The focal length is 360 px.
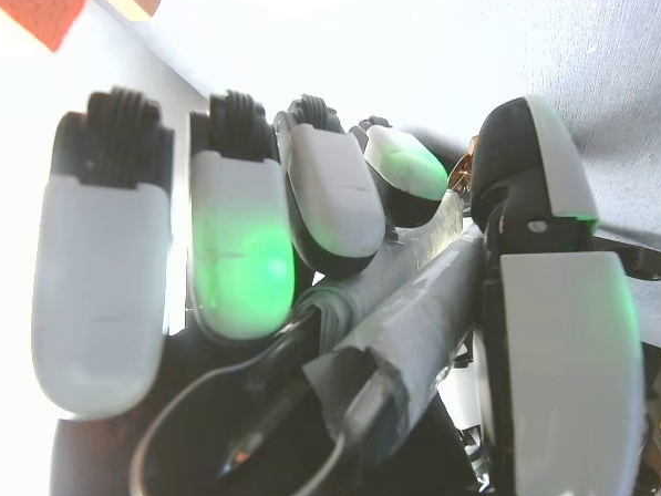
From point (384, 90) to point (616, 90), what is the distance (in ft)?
0.41

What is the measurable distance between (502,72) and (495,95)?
0.70 inches

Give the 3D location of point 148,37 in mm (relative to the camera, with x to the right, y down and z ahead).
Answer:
(-148, -172, 292)

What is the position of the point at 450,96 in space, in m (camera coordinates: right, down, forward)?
(0.070, -0.088, 0.207)

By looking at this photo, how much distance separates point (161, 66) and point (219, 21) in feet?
0.43

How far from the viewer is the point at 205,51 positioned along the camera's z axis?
0.28m

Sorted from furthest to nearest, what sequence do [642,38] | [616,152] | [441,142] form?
[441,142]
[616,152]
[642,38]

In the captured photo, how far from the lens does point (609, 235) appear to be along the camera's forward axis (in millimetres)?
272

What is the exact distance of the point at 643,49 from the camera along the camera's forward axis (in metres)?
0.13

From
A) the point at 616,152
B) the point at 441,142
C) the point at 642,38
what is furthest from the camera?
the point at 441,142

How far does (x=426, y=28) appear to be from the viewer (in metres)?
0.17

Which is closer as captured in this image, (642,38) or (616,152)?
(642,38)

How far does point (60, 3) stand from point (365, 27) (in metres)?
0.14

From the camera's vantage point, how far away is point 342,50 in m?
0.21

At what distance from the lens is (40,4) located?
3.55 inches

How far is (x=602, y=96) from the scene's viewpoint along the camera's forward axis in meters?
0.16

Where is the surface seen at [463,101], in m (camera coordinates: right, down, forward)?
(0.077, -0.085, 0.205)

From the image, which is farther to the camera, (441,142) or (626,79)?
(441,142)

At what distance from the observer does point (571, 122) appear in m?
0.18

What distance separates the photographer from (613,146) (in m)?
0.18

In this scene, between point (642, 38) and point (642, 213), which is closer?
point (642, 38)

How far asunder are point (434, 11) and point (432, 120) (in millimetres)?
84

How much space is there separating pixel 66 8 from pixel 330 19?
0.434 ft
